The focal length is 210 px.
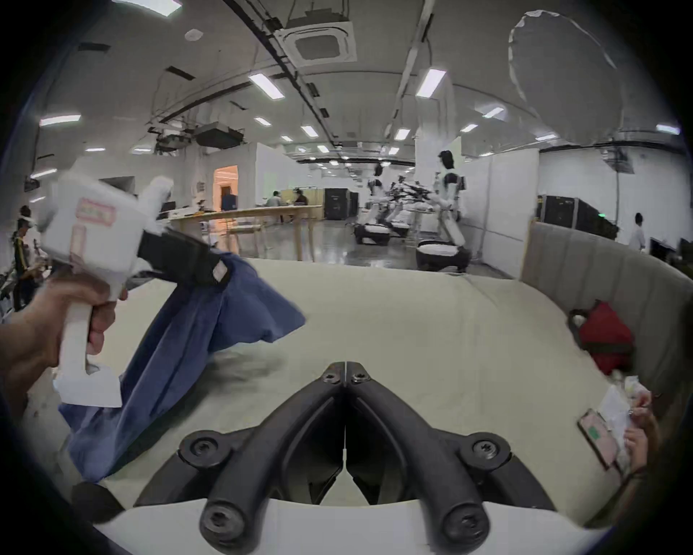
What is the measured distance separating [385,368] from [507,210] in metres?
2.992

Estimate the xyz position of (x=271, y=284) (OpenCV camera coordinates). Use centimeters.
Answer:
(-29.9, 2.6, 77.8)

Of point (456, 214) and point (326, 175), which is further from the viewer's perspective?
point (326, 175)

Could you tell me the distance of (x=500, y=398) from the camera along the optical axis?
27.6 centimetres

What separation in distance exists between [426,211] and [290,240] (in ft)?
9.205

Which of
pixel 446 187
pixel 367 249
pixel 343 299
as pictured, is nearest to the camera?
pixel 343 299

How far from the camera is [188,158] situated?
505.8cm

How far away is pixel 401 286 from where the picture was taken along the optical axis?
79.5 centimetres

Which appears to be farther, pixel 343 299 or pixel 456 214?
pixel 456 214

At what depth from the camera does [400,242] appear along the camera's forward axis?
424.3 centimetres

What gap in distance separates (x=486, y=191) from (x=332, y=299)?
10.750ft

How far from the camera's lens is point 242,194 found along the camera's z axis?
6.123m

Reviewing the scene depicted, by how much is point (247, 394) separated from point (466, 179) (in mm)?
4166

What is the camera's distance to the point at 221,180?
6099 mm

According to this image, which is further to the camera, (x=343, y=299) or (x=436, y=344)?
(x=343, y=299)

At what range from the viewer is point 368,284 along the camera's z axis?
0.810 meters

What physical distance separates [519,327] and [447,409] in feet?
1.420

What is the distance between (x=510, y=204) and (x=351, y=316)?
288.6cm

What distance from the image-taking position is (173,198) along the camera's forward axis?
515.2 cm

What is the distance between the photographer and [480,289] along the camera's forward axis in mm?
781

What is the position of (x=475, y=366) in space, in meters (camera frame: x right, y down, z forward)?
(0.285, 0.196, 0.368)

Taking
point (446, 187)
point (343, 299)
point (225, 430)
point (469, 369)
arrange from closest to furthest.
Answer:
1. point (225, 430)
2. point (469, 369)
3. point (343, 299)
4. point (446, 187)

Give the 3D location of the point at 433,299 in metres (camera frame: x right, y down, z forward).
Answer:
(0.309, 0.078, 0.688)
